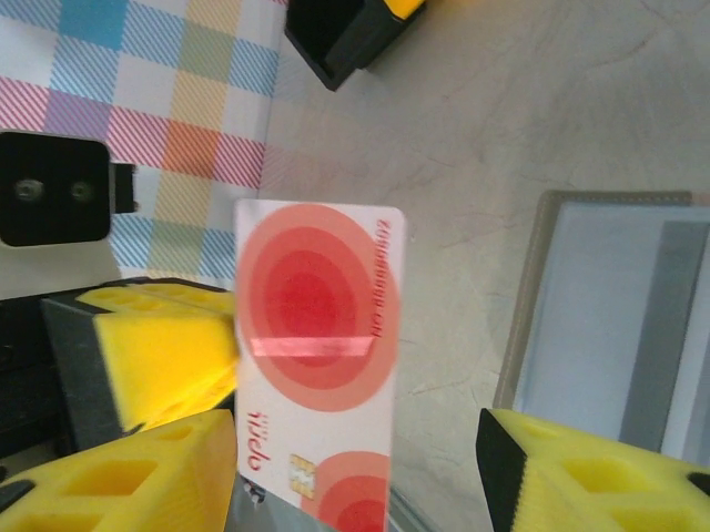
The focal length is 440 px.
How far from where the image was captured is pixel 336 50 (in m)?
0.36

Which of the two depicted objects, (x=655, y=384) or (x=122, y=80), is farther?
(x=122, y=80)

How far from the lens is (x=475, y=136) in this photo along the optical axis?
0.822 ft

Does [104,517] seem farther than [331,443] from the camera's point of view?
No

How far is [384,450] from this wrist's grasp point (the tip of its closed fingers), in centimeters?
1.4

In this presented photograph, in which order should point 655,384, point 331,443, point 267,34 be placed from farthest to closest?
point 267,34 → point 655,384 → point 331,443

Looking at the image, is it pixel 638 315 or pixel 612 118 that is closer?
pixel 638 315

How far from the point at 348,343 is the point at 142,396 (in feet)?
0.21

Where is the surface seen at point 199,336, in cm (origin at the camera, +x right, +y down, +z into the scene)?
(-4.4, 2.0, 12.6)

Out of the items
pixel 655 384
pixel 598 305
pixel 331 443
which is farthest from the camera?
pixel 598 305

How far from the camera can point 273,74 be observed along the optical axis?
2.678ft

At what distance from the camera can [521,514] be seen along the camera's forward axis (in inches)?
2.81

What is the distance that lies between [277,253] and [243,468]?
6.9 cm

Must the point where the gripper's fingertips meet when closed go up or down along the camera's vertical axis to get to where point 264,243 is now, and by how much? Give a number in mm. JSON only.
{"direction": "up", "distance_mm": 41}

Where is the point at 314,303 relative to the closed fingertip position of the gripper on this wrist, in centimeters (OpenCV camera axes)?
(-1.0, -2.6, 1.5)

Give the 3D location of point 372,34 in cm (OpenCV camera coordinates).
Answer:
(1.7, -17.3, 32.2)

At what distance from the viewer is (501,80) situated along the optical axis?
23.6 centimetres

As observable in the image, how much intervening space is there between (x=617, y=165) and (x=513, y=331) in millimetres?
81

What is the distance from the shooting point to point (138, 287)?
0.16 meters

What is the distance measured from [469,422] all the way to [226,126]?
28.22 inches

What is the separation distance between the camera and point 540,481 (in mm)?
64

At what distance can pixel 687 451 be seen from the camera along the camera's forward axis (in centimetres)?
12.9

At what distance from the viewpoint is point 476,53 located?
26.0cm

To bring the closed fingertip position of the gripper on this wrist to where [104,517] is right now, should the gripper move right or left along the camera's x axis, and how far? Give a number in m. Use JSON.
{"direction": "left", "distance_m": 0.034}

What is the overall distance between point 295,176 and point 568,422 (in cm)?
47.0

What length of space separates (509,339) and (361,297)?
0.13 m

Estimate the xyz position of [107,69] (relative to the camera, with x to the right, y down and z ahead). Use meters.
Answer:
(-0.397, -0.324, 0.706)
